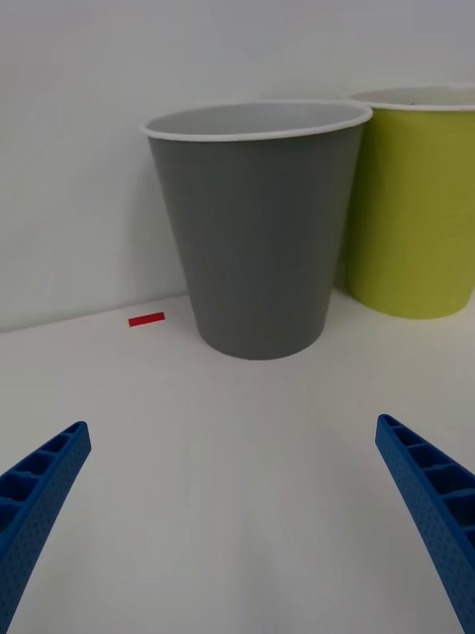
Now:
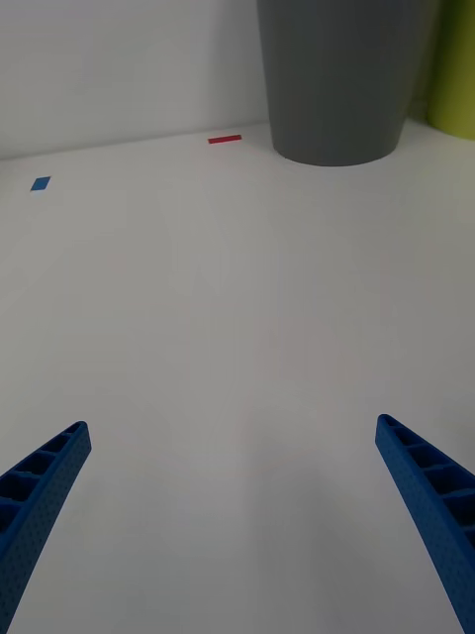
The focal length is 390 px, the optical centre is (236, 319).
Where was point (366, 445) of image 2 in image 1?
out of view
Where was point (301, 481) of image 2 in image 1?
out of view
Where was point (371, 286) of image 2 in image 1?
[324, 577]
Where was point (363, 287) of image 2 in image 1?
[315, 580]
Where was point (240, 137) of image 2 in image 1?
[163, 316]
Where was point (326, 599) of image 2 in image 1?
out of view
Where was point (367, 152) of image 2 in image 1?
[297, 343]
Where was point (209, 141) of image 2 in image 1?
[129, 322]
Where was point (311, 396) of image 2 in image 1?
out of view
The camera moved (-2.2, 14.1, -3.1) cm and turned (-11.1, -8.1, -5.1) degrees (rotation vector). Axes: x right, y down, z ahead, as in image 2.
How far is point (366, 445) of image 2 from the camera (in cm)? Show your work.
In image 1: out of view, so can't triangulate
Depth ≈ 19.3 cm
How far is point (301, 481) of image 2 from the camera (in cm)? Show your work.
In image 1: out of view, so can't triangulate
Depth ≈ 18.3 cm
